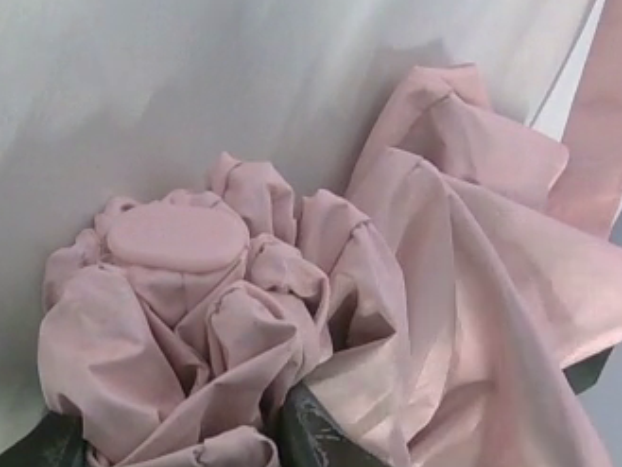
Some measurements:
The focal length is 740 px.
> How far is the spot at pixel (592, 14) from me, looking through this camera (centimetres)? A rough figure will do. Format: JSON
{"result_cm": 34}
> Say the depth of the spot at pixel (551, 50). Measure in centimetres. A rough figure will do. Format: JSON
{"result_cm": 31}
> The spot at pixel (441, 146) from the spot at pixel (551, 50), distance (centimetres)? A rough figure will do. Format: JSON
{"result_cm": 12}
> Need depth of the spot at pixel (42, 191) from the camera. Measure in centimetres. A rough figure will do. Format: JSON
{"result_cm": 12}
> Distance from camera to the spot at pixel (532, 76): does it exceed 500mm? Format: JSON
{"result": false}
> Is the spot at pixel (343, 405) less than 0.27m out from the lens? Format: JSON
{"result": true}
